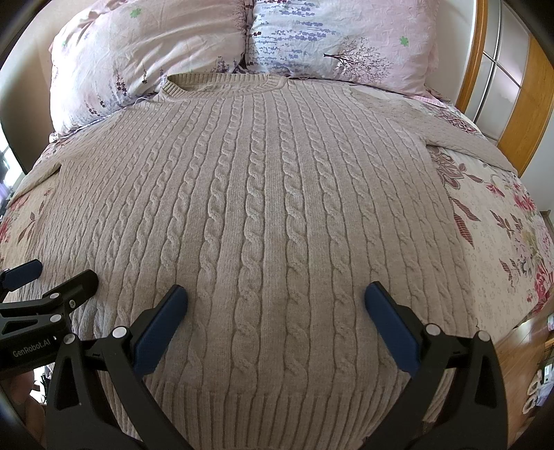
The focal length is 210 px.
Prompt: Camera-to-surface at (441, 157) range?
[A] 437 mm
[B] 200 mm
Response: B

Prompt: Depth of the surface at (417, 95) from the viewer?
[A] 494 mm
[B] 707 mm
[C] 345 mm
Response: C

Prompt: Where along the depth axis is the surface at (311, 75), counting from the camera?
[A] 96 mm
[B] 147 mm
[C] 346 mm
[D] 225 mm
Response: C

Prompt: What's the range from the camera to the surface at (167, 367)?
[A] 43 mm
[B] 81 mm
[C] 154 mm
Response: B

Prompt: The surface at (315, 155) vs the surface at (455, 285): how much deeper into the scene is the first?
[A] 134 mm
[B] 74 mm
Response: B

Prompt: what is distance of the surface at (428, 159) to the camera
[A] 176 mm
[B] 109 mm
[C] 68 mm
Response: A

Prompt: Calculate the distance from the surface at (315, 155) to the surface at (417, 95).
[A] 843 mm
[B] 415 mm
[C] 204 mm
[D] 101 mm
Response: B

